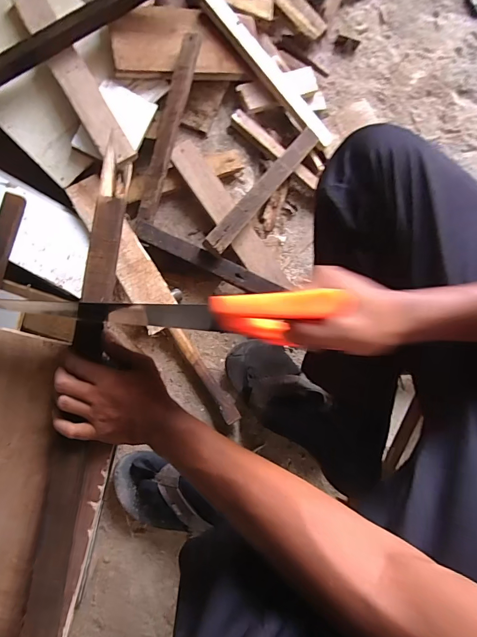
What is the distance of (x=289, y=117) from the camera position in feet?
2.584

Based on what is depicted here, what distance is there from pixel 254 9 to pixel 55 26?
39.5 cm

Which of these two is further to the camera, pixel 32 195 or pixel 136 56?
pixel 136 56

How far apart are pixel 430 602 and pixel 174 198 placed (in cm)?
64.7

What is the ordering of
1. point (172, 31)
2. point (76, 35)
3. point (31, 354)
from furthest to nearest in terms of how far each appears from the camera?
point (172, 31)
point (76, 35)
point (31, 354)

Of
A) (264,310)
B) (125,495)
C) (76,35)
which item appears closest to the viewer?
(264,310)

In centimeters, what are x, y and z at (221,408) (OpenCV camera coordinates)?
(-4.1, 15.5, 61.4)

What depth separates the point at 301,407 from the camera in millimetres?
621

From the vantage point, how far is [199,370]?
0.619 meters

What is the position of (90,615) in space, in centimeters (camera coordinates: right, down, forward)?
(-23.8, 46.6, 50.9)

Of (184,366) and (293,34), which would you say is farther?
(293,34)

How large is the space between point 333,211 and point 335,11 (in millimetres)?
627

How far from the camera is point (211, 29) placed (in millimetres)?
719

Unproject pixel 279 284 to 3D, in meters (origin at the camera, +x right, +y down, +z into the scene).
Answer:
(0.053, -0.052, 0.672)

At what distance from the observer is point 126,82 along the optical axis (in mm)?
647

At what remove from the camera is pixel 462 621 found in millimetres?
197

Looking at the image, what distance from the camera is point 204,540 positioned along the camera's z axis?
41.5 cm

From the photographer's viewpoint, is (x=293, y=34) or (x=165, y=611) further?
(x=293, y=34)

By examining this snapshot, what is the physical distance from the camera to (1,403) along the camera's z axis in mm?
369

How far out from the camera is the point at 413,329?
340mm

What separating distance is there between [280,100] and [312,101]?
0.080 metres

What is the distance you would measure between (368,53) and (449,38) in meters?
0.189

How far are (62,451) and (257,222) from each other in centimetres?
54.5
